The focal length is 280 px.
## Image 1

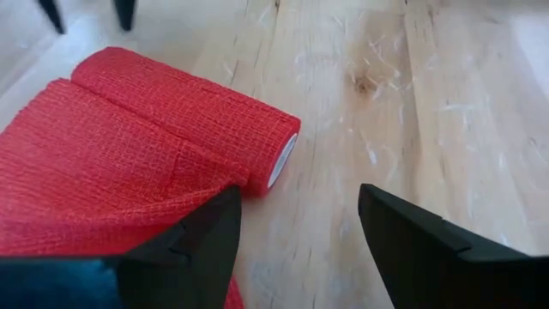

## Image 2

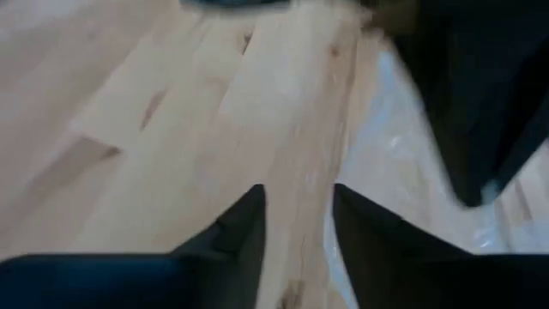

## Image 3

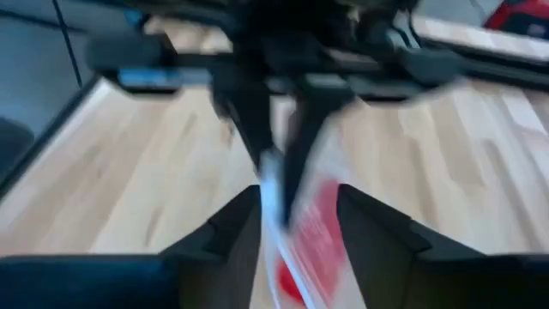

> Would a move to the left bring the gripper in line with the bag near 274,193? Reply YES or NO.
YES
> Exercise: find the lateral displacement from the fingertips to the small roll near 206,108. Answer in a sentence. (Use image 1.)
The side-to-side move that centers the gripper on the small roll near 206,108 is 0.039 m left.
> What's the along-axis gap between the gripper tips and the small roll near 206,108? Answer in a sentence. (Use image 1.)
Only counting the approach direction, the small roll near 206,108 is forward of the fingertip plane by 0.019 m.
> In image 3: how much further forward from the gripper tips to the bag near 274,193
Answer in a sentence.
Moving straight along its axis, the tool tip reaches the level of the bag near 274,193 after 0.032 m.
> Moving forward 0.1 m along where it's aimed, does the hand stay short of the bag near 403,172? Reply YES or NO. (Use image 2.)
YES
